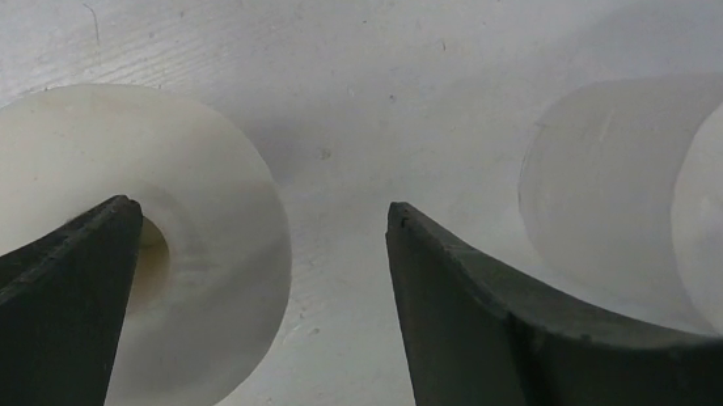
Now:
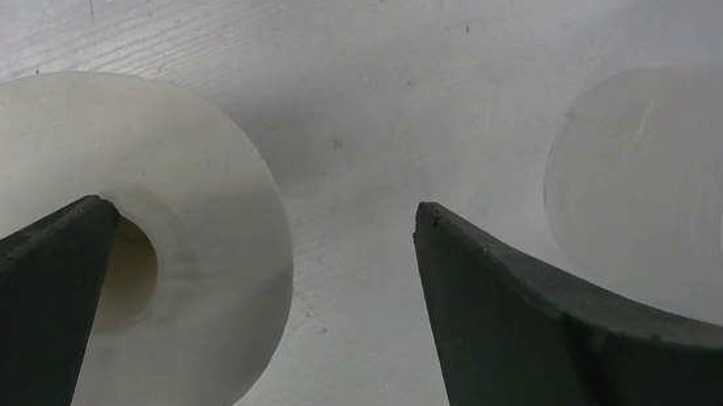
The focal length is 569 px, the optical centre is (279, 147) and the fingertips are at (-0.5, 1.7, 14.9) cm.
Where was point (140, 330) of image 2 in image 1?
[154, 316]
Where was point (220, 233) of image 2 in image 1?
[225, 227]
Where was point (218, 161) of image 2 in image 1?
[224, 162]
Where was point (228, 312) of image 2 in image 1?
[230, 298]
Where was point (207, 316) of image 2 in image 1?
[212, 302]
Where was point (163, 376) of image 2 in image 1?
[173, 359]
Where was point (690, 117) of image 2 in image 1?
[643, 123]
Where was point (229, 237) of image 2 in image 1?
[234, 231]
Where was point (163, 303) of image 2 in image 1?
[174, 291]
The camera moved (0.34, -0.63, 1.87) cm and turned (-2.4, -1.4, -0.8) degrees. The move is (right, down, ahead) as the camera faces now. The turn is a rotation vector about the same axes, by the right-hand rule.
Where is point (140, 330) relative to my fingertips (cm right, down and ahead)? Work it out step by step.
Same point in image 1: (154, 316)
Lens distortion: small
Corrected for the turn = (154, 316) rotated by (2.4, 1.4, 0.8) degrees = (168, 288)
Parallax in y = 288 - 330 = -42 px
Pixels from centre = 288 - 147 = 141 px
Depth = (focal length × move down - pixels from centre × move ahead) / parallax = (569 × (-0.63) - 141 × 1.87) / (-42) = (-358.47 - 263.67) / (-42) = -622.14 / (-42) = 14.8 cm
Right of the camera = (x - centre x) × depth / focal length = (140 - 279) × 14.8 / 569 = -3.6 cm
Down from the camera = (y - centre y) × depth / focal length = (330 - 147) × 14.8 / 569 = 4.8 cm
Offset = (right, down, depth) - fingertips = (-3.6, 4.8, 14.8) - (-0.5, 1.7, 14.9) = (-3.1, 3.1, -0.1) cm
Would the fingertips close on that exact spot? no
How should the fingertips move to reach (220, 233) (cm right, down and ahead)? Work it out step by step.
Same point in image 1: (225, 227)
Lens distortion: small
Corrected for the turn = (225, 227) rotated by (2.4, 1.4, 0.8) degrees = (238, 202)
Parallax in y = 202 - 233 = -31 px
Pixels from centre = 202 - 147 = 55 px
Depth = (focal length × move down - pixels from centre × move ahead) / parallax = (569 × (-0.63) - 55 × 1.87) / (-31) = (-358.47 - 102.85) / (-31) = -461.32 / (-31) = 14.9 cm
Right of the camera = (x - centre x) × depth / focal length = (220 - 279) × 14.9 / 569 = -1.5 cm
Down from the camera = (y - centre y) × depth / focal length = (233 - 147) × 14.9 / 569 = 2.3 cm
Offset = (right, down, depth) - fingertips = (-1.5, 2.3, 14.9) - (-0.5, 1.7, 14.9) = (-1.0, 0.6, 0.0) cm
Would the fingertips close on that exact spot? yes
